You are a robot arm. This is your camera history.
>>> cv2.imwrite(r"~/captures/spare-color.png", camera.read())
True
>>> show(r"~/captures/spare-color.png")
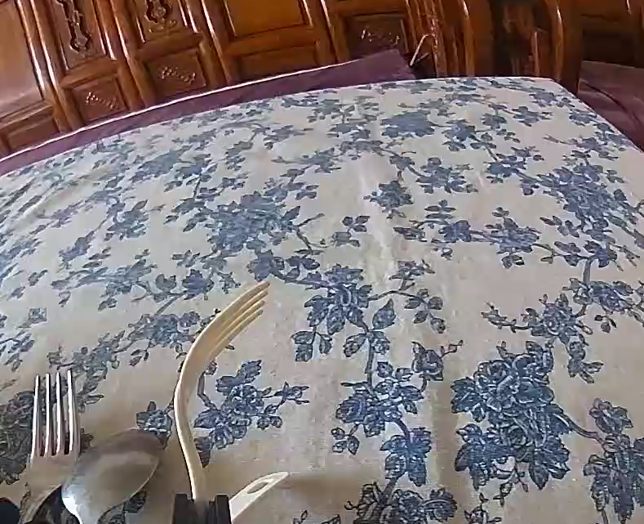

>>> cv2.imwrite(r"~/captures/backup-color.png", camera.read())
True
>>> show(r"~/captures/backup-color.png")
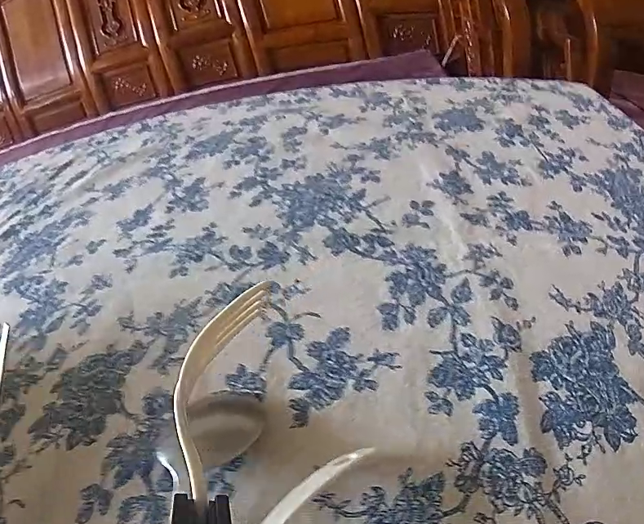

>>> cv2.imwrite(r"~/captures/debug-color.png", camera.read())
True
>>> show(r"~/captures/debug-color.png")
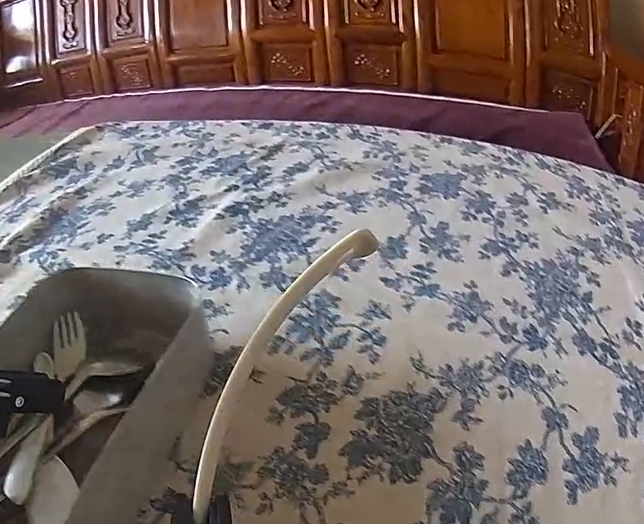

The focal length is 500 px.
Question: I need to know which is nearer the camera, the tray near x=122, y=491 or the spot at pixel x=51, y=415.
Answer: the tray near x=122, y=491

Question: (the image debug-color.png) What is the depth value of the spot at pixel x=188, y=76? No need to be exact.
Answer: 53 inches

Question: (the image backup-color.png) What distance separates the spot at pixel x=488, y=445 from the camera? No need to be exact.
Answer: 7 inches

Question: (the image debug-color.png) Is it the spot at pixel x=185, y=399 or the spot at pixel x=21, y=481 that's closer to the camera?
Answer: the spot at pixel x=21, y=481

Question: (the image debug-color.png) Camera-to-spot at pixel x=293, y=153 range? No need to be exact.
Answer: 23 inches

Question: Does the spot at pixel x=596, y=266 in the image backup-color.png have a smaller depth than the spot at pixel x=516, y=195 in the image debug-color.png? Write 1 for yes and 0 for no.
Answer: 1

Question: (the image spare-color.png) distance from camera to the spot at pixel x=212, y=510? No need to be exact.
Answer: 4 inches

